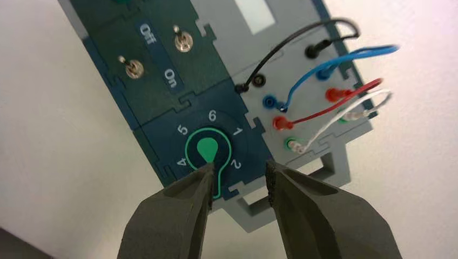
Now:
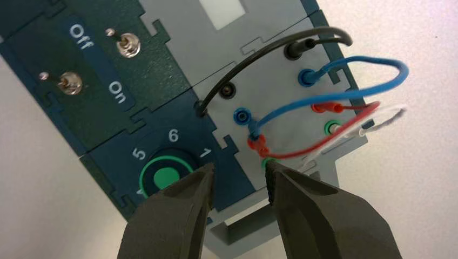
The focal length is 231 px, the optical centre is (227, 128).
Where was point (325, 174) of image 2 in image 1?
[337, 157]
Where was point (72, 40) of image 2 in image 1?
[140, 36]
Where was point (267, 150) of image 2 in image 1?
[289, 131]
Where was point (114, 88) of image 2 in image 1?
[168, 75]
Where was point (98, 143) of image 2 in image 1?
[149, 119]
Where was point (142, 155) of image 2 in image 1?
[185, 131]
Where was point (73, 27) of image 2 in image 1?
[143, 26]
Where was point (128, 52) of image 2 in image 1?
[183, 47]
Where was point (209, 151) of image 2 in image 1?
[240, 130]
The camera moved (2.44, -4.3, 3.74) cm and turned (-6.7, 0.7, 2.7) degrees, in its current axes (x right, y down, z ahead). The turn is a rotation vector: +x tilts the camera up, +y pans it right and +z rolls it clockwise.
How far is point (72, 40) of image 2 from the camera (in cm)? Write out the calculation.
Match in image 1: (140, 36)
Lens distortion: small
Corrected for the turn = (140, 36) rotated by (6.7, -0.7, -2.7) degrees = (127, 7)
Shift in x = 127 - 72 = 55 px
Pixels from centre = 127 - 227 = -100 px
Depth = (focal length * move right - pixels from centre * move ahead) / shift = (231 * 2.44 - (-100) * 3.74) / 55 = (563.64 - (-374)) / 55 = 937.64 / 55 = 17.0 cm
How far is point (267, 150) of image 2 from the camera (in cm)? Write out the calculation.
Match in image 1: (289, 131)
Lens distortion: small
Corrected for the turn = (289, 131) rotated by (6.7, -0.7, -2.7) degrees = (286, 101)
Shift in y = 101 - 150 = -49 px
Pixels from centre = 101 - 128 = -27 px
Depth = (focal length * move down - pixels from centre * move ahead) / shift = (231 * (-4.3) - (-27) * 3.74) / (-49) = (-993.3 - (-100.98)) / (-49) = -892.32 / (-49) = 18.2 cm
